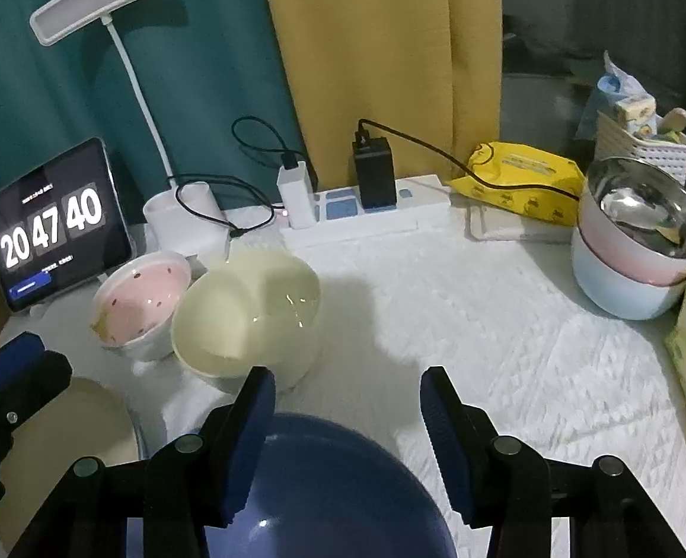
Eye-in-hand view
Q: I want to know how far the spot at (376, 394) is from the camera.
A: 26.2 centimeters
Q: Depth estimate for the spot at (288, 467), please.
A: 17.8 centimeters
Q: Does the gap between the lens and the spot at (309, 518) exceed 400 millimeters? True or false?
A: false
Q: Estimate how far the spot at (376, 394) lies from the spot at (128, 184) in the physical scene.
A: 42.5 centimeters
